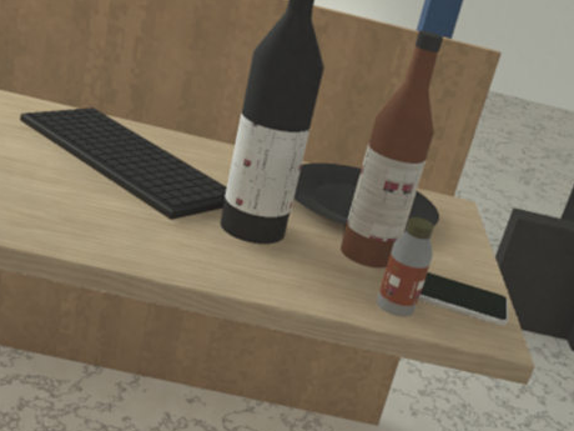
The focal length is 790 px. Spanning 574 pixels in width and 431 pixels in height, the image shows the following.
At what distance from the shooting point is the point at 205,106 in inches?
60.64

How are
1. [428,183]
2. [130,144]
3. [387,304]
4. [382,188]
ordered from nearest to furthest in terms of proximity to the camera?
1. [387,304]
2. [382,188]
3. [130,144]
4. [428,183]

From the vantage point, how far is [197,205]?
1.055 metres

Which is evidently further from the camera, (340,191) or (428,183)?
(428,183)

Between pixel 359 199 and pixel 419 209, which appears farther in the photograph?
pixel 419 209

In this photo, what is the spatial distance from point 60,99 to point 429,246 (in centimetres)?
92.8

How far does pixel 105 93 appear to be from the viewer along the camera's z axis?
1546 millimetres

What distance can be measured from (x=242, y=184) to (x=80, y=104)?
2.246ft

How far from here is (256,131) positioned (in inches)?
37.94

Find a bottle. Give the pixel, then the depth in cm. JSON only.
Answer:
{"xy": [407, 269], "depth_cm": 90.0}

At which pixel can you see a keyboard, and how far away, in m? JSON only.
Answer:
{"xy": [130, 161], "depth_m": 1.132}

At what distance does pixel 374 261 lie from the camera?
1025 millimetres

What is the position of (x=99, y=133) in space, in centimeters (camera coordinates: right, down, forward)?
(-28.3, -12.4, 121.0)

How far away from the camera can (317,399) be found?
5.879 ft

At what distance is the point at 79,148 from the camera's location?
114.5 cm

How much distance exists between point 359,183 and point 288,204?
0.096 metres

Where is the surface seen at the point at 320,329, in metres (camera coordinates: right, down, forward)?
(0.038, 0.129, 0.891)

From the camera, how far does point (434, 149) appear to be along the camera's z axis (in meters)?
1.536

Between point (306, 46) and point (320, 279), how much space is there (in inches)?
11.00
